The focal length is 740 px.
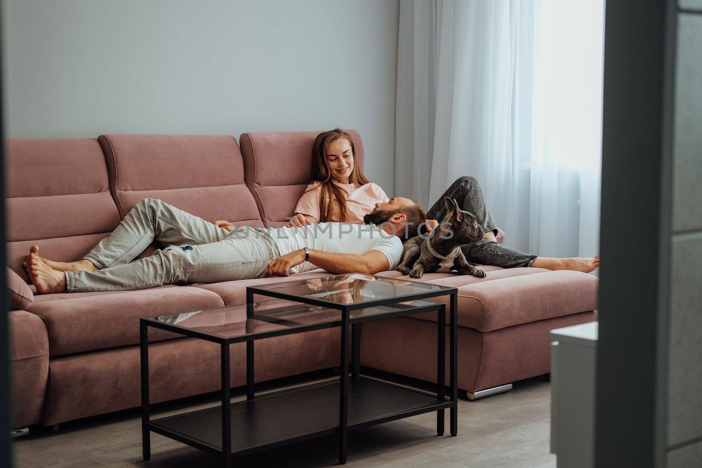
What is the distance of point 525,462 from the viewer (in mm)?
2350

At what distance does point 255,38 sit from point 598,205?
2177 mm

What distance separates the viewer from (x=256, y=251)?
3.36 metres

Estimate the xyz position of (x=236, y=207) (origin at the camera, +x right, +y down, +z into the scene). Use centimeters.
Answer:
(-57, -13, 367)

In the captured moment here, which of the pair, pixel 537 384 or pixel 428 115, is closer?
pixel 537 384

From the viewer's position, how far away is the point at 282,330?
220 cm

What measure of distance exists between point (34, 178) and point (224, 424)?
167 centimetres

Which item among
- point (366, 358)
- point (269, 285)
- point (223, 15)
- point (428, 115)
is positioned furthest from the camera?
point (428, 115)

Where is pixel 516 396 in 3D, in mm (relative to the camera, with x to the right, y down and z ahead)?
(679, 668, 3062)

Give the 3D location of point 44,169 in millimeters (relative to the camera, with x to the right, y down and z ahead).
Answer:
(-1322, -277, 3188)

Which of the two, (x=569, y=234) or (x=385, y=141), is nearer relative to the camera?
(x=569, y=234)

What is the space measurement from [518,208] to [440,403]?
7.26 feet

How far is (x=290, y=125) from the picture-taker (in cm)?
451

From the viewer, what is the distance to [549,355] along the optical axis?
3198mm

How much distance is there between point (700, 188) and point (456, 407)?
1.74m

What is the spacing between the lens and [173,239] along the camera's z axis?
131 inches

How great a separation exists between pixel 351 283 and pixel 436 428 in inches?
23.9

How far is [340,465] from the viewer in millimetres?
2349

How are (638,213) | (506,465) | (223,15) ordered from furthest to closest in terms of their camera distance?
(223,15), (506,465), (638,213)

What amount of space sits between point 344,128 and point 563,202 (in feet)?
4.81

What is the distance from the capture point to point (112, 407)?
2678 millimetres

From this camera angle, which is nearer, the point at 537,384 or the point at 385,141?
the point at 537,384

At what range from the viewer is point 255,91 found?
4.34 m
